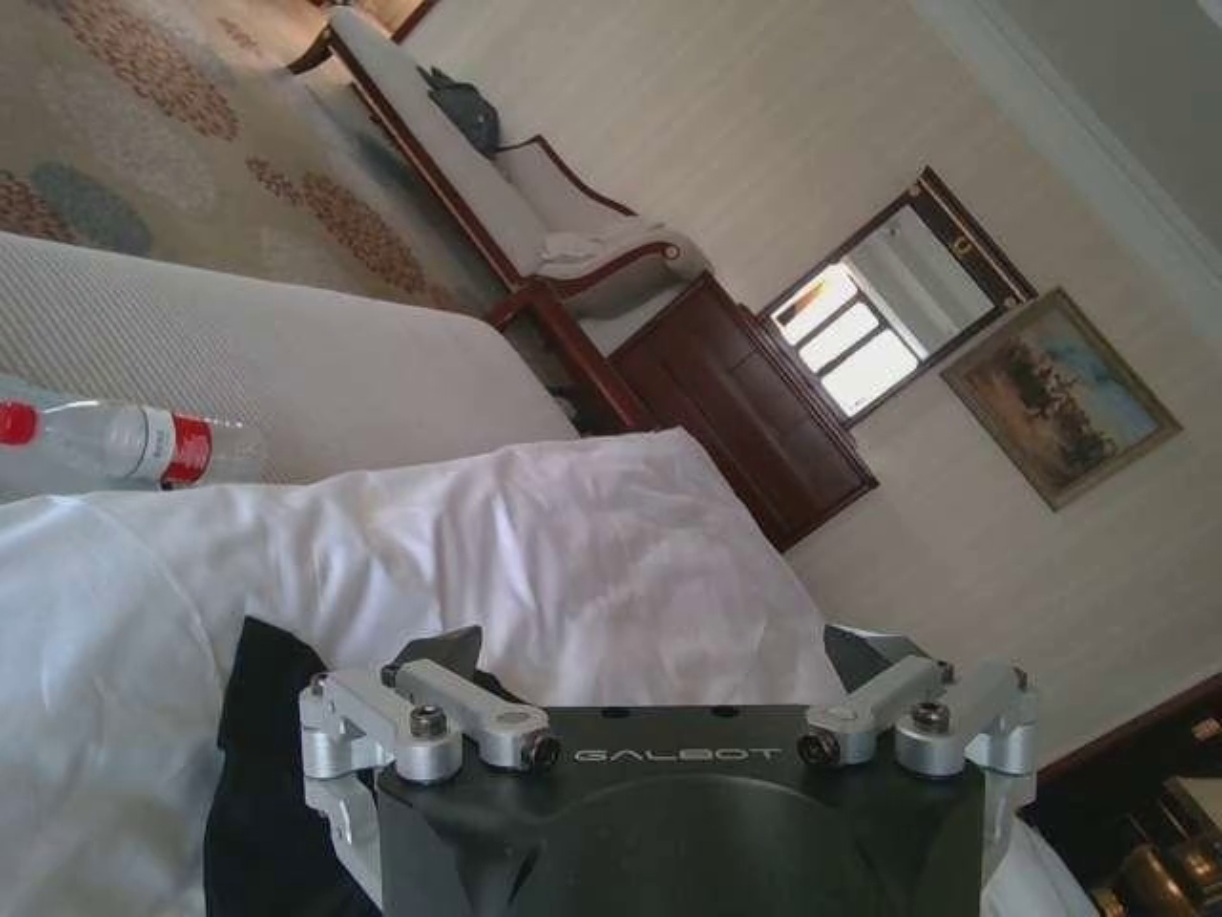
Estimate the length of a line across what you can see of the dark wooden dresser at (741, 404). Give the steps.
Actual size ~ 112.4 cm
Edge pixels: (661, 313), (836, 510)
Size in the image = sqrt((836 - 661)**2 + (510 - 313)**2) = 264 px
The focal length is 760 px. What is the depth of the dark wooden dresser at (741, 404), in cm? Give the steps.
Distance from the camera = focal length * actual size / size in the image = 760 * 112.4 / 264 = 323.6 cm
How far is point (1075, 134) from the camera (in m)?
3.168
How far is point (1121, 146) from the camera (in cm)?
306.8
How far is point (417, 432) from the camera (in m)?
1.139
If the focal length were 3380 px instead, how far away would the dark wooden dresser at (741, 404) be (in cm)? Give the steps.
Distance from the camera = focal length * actual size / size in the image = 3380 * 112.4 / 264 = 1439.1 cm
